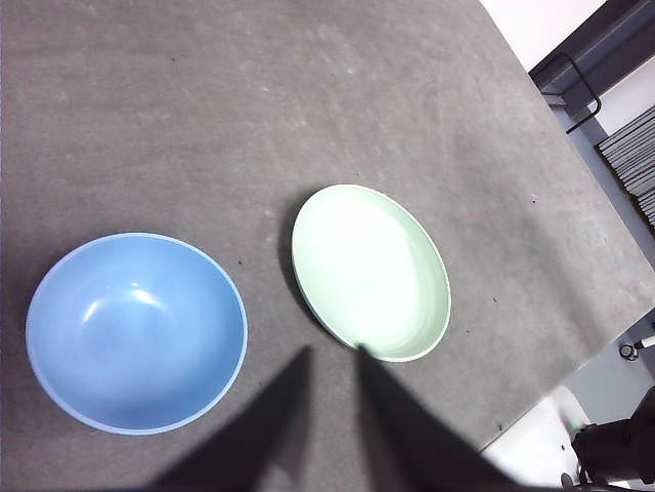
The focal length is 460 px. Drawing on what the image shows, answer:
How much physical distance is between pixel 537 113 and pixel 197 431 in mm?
907

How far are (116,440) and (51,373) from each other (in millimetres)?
74

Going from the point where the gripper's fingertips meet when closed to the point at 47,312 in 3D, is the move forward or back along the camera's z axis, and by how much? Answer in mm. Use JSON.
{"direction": "forward", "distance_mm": 170}

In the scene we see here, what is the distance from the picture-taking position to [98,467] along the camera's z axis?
306 mm

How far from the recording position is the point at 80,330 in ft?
1.064

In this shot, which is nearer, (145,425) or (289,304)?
(145,425)

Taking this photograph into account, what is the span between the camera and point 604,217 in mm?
905

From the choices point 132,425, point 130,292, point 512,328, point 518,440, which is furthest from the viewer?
point 512,328

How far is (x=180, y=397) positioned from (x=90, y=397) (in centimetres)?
5.6

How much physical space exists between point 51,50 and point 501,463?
0.593m

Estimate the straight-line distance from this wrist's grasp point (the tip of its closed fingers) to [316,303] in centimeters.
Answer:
32.0

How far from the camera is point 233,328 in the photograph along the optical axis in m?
0.349

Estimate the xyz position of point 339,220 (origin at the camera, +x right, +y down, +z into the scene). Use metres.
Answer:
(0.004, -0.028, 0.510)

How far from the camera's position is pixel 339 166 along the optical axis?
22.19 inches

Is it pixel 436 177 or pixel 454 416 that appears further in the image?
pixel 436 177

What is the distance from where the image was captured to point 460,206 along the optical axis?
661 millimetres

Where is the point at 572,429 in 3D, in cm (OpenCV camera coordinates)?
(28.5, 22.0, 56.2)

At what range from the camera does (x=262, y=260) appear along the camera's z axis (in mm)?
442

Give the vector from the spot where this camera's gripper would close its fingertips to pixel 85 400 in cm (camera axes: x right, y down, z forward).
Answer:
(-15.5, 6.5, 16.4)

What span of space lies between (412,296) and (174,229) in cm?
26.2

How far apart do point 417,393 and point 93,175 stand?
1.183 feet

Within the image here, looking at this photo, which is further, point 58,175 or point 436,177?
point 436,177

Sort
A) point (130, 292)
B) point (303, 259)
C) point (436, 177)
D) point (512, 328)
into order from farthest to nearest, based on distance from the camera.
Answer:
1. point (436, 177)
2. point (512, 328)
3. point (303, 259)
4. point (130, 292)

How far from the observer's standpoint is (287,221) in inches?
18.90

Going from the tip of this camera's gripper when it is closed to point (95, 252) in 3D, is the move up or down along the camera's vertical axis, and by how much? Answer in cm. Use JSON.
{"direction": "up", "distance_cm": 2.6}

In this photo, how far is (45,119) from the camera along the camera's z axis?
0.392 metres

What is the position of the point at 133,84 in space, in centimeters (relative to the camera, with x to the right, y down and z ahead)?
(-19.7, -15.8, 45.6)
